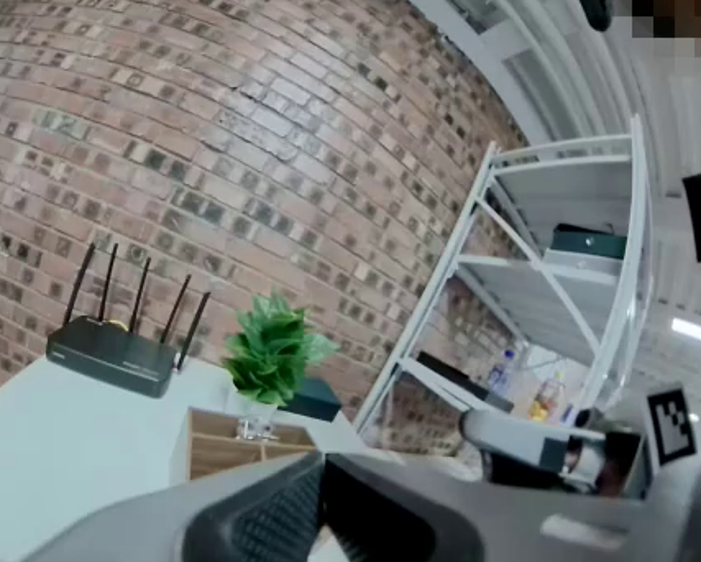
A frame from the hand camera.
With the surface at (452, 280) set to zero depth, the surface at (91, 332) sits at -67.0 centimetres.
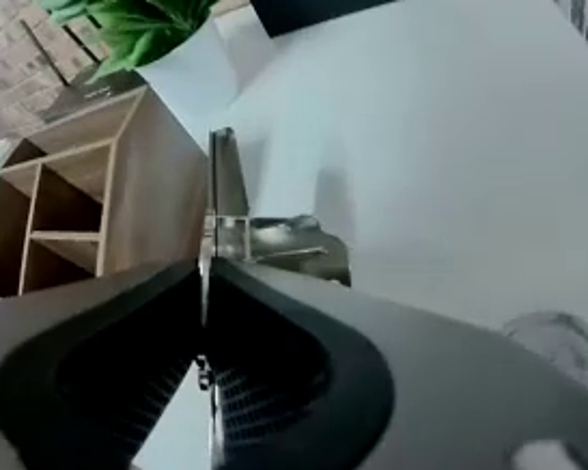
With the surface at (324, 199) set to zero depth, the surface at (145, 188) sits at -5.0 centimetres.
